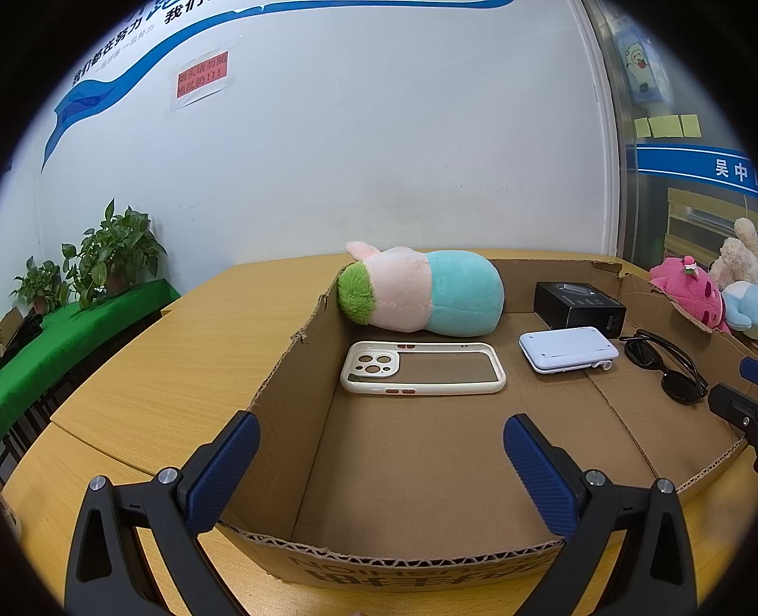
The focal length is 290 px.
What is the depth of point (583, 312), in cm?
28.0
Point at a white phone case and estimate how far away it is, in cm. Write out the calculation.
Pixel: (422, 368)
Edge pixels: (343, 367), (503, 370)
Span in pixels = √((503 - 343)² + (370 - 367)²) = 160 px
Real span ≈ 15.3 cm
Distance from the camera = focal length · real span / span in pixels = 290 · 15.3 / 160 = 27.7 cm
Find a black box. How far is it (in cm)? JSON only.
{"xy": [579, 303], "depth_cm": 28.6}
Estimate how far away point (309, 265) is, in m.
0.73
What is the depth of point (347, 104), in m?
0.65
